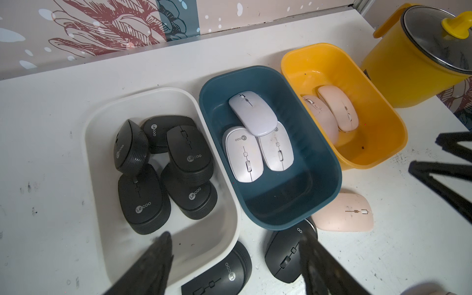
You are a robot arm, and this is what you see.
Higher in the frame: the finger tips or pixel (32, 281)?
the finger tips
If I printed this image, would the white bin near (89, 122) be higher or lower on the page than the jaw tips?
higher
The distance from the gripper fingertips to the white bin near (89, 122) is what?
25.7 cm
